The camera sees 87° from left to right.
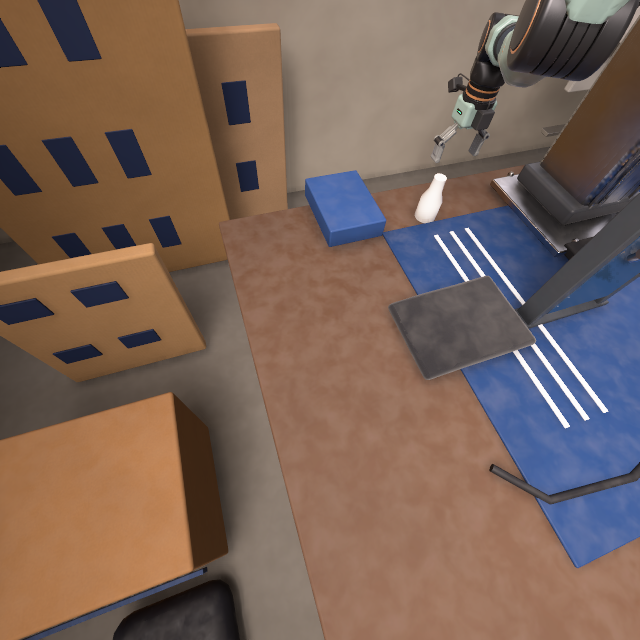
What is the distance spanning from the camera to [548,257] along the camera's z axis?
2.987 ft

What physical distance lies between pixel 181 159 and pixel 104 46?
378 mm

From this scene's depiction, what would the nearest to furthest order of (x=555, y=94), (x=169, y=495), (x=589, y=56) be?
(x=589, y=56) → (x=169, y=495) → (x=555, y=94)

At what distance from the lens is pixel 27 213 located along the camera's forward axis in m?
1.261

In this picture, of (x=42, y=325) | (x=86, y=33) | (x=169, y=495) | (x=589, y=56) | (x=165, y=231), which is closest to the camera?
(x=589, y=56)

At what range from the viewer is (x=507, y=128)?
226.1 centimetres

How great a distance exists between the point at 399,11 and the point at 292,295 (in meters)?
1.549

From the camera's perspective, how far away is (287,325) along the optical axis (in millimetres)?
769

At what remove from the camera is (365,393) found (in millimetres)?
695

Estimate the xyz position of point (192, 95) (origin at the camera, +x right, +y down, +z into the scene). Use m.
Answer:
(-0.427, -0.751, 1.115)

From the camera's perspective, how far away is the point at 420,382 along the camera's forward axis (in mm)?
714

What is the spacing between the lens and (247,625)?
3.469ft

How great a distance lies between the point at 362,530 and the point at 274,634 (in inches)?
32.33

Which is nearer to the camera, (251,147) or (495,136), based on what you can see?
(251,147)

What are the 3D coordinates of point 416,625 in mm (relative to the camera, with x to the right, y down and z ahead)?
(148, 468, 510)

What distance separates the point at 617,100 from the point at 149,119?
133.3 centimetres

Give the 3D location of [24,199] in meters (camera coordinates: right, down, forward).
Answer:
(-1.079, -0.440, 1.217)

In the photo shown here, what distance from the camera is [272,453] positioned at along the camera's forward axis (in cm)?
132.2

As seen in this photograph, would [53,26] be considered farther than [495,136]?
No

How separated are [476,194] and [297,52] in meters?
1.102

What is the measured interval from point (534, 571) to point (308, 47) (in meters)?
1.938

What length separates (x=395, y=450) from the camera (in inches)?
25.19
